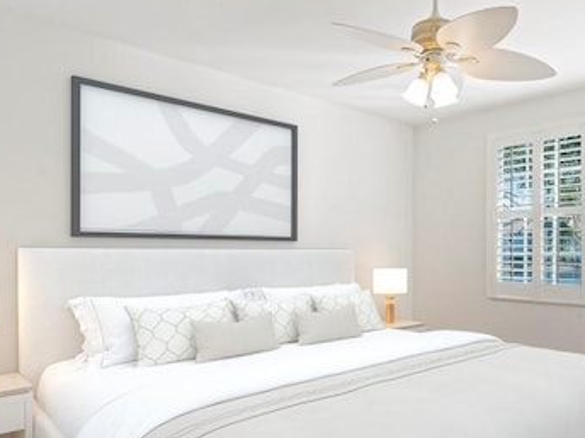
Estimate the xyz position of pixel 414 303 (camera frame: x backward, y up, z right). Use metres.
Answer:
(-5.35, -0.88, 1.27)

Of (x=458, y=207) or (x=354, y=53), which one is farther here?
(x=458, y=207)

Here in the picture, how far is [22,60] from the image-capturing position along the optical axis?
3.41 meters

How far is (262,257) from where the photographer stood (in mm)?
4085

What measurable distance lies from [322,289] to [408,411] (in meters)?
2.14

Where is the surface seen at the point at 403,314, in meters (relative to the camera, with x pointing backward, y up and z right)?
(-5.23, -0.98, 1.14)

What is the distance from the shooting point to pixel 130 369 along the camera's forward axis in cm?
282

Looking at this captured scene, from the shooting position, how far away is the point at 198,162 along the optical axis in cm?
396

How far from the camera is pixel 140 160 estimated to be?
375 centimetres

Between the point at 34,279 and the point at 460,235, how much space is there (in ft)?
11.5

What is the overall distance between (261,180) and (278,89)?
775mm

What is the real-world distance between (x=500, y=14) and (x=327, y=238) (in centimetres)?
288

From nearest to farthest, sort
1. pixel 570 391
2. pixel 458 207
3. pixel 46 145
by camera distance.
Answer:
pixel 570 391 → pixel 46 145 → pixel 458 207

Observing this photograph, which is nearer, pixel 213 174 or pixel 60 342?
pixel 60 342

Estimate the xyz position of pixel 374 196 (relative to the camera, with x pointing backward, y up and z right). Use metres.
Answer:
(-5.09, 0.22, 0.81)

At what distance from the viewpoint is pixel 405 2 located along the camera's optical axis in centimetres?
281

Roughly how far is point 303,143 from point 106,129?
1.56 metres

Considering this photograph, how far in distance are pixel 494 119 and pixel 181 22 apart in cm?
282

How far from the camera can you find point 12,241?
3338 mm

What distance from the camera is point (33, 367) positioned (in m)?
3.21

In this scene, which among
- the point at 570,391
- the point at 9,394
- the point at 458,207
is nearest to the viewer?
the point at 570,391

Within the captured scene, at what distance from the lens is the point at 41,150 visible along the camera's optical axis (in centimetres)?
345

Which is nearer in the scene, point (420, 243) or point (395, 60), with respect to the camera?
point (395, 60)
